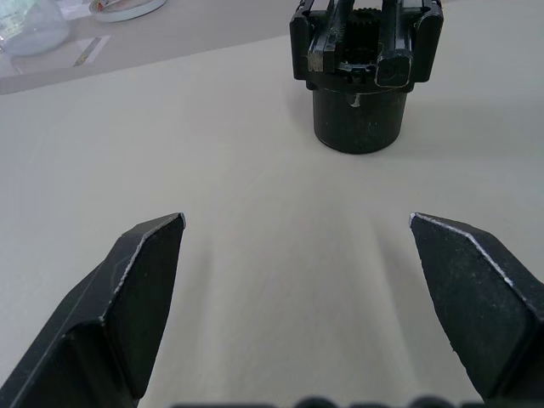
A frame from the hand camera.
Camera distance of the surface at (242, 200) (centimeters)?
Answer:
approx. 17 cm
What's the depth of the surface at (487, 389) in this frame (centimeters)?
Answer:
approx. 7 cm
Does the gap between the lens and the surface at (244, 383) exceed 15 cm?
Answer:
no
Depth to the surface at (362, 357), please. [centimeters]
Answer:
approx. 12 cm
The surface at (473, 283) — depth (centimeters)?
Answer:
approx. 7 cm
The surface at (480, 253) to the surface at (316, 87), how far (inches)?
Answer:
approx. 4 in
